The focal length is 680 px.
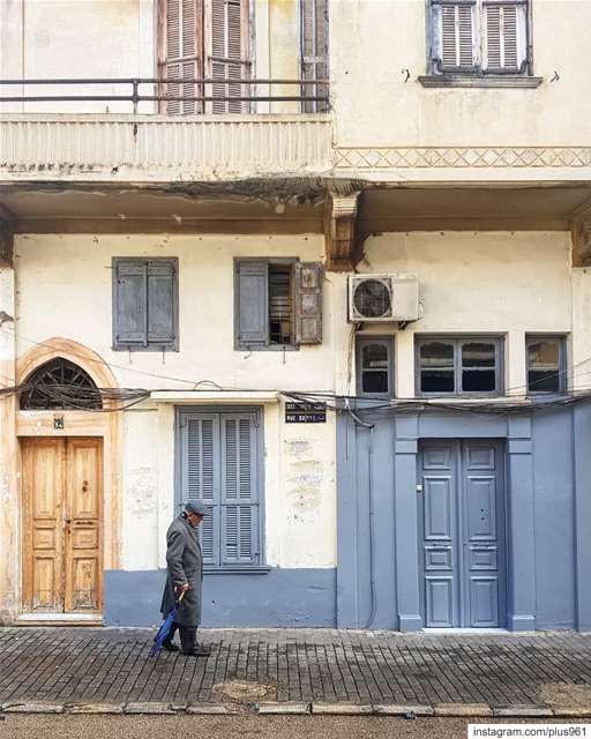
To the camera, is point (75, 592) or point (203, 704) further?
point (75, 592)

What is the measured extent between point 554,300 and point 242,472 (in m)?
4.35

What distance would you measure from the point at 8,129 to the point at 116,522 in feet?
15.3

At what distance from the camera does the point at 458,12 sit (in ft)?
25.6

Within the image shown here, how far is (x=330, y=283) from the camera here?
8.32 metres

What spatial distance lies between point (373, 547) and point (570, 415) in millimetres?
2912

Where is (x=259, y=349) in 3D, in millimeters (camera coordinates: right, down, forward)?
(-445, -247, 8281)

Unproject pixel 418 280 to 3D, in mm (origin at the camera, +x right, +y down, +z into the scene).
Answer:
(1487, -1082, 8188)

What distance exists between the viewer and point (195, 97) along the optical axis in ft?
24.3

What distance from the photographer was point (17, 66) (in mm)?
8203

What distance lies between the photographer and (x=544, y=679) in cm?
660

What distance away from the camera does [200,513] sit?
23.4 feet

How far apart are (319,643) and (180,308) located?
4.22m

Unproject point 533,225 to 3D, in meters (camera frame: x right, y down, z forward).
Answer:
(2.92, -1.76, 8.30)

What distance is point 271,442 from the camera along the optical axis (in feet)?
27.0

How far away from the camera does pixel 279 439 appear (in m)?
8.21

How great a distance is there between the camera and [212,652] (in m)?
7.24

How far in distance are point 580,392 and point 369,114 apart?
163 inches

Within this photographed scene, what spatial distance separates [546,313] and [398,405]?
2156 mm

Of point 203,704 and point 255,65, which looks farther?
point 255,65

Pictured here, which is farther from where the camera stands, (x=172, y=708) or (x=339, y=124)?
(x=339, y=124)
